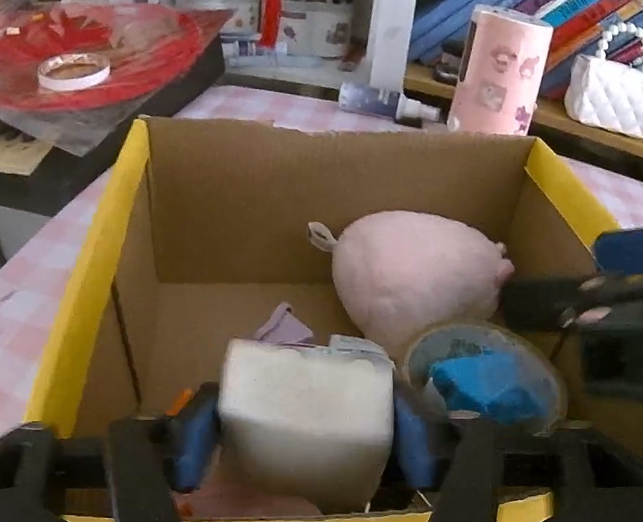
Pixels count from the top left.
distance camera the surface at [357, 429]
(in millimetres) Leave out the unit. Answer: 120
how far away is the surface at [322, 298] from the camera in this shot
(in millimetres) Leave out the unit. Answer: 330
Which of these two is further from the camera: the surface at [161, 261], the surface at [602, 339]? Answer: surface at [161, 261]
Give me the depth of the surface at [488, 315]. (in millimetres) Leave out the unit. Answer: 287
